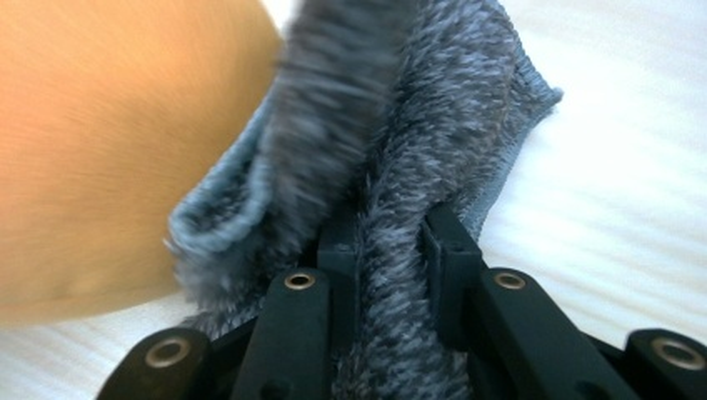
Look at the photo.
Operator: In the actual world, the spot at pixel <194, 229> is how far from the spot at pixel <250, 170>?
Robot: roughly 1.6 centimetres
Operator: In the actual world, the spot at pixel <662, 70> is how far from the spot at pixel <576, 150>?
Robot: roughly 5.9 centimetres
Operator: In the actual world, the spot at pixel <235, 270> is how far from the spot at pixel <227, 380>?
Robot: roughly 2.5 centimetres
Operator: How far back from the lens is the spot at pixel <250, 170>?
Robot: Roughly 7.6 centimetres from the viewpoint.
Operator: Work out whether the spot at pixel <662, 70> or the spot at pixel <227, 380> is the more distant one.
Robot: The spot at pixel <662, 70>, by depth.
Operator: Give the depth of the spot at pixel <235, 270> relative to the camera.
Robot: The camera is 8.1 centimetres from the spot at pixel <235, 270>.
